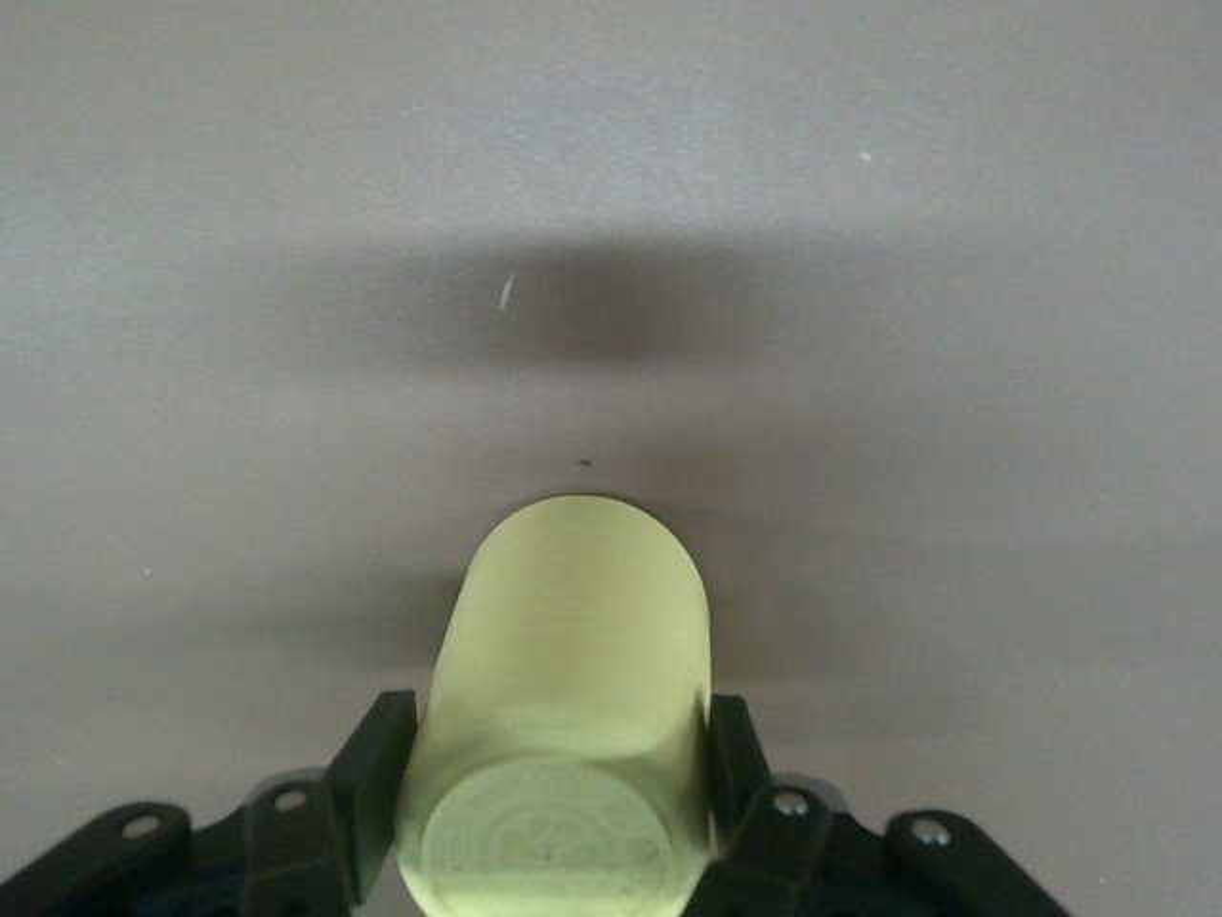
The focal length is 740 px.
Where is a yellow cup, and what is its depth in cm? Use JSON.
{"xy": [554, 797], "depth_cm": 12.1}
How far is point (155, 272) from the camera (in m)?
0.187
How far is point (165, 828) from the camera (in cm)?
10.5
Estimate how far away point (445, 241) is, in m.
0.182
